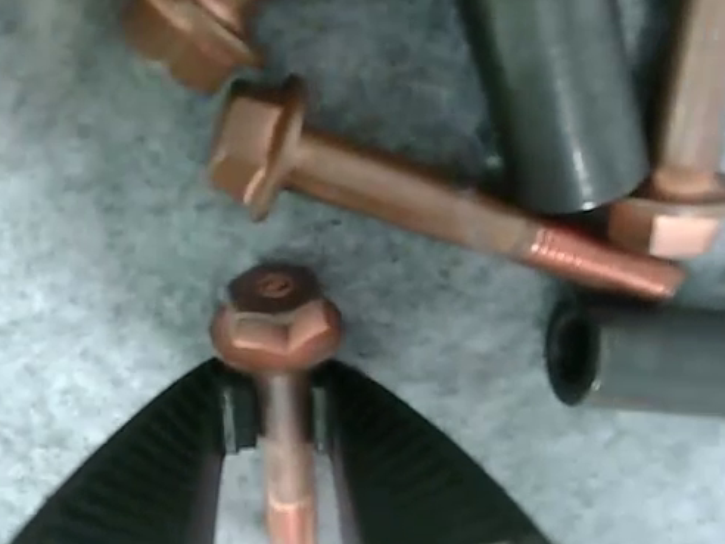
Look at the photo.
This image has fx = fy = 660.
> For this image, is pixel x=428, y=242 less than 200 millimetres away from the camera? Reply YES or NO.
YES.
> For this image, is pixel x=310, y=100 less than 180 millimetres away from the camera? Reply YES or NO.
YES.
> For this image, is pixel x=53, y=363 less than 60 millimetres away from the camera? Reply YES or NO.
NO.
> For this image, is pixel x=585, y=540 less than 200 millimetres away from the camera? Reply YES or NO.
YES.
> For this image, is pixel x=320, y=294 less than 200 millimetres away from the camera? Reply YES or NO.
YES.
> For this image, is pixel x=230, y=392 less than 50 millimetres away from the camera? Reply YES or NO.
NO.
